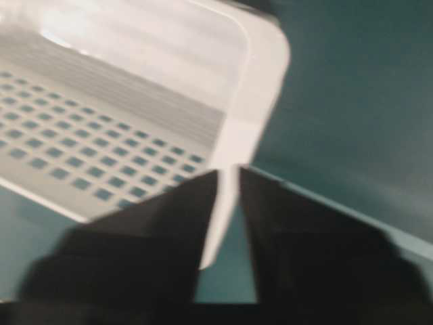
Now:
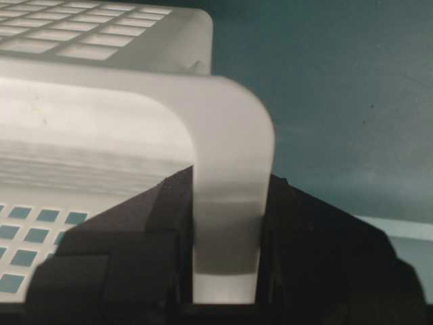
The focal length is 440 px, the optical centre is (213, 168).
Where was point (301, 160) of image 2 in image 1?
[304, 147]
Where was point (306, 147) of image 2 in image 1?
[309, 138]
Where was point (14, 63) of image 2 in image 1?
out of view
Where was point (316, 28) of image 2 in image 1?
[338, 46]
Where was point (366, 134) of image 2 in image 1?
[358, 139]
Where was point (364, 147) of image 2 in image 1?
[354, 149]
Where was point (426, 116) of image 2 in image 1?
[408, 137]
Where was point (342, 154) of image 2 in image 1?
[336, 150]
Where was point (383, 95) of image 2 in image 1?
[377, 111]
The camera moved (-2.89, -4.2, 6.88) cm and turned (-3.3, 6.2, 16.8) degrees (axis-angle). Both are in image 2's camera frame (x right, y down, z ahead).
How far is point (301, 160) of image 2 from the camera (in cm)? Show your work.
Match in image 1: (304, 147)
Lens distortion: small
With the camera's turn undone = (304, 147) rotated by (3.3, -6.2, -16.8) degrees = (243, 104)
Parallax in x = 243 - 301 = -58 px
Pixels from centre = 243 - 213 = 30 px
Depth = (focal length * move right - pixels from centre * move ahead) / parallax = (440 * (-2.89) - 30 * 6.88) / (-58) = (-1271.6 - 206.4) / (-58) = -1478 / (-58) = 25.5 cm
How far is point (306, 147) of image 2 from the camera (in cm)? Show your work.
Match in image 1: (309, 138)
Lens distortion: small
With the camera's turn undone = (309, 138) rotated by (3.3, -6.2, -16.8) degrees = (245, 94)
Parallax in x = 245 - 306 = -61 px
Pixels from centre = 245 - 213 = 32 px
Depth = (focal length * move right - pixels from centre * move ahead) / parallax = (440 * (-2.89) - 32 * 6.88) / (-61) = (-1271.6 - 220.16) / (-61) = -1491.76 / (-61) = 24.5 cm
